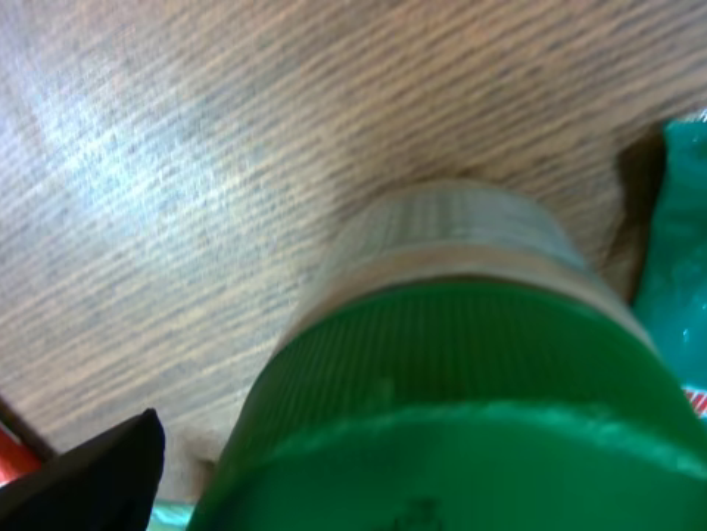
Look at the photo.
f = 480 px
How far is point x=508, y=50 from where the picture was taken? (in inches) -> 4.0 inches.
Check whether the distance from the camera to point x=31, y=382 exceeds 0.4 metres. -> No.
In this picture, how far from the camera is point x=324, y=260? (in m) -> 0.125 metres.
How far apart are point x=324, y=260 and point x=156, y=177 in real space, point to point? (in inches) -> 1.9 inches.
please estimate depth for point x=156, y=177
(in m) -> 0.128 metres.
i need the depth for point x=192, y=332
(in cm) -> 14.6 centimetres.
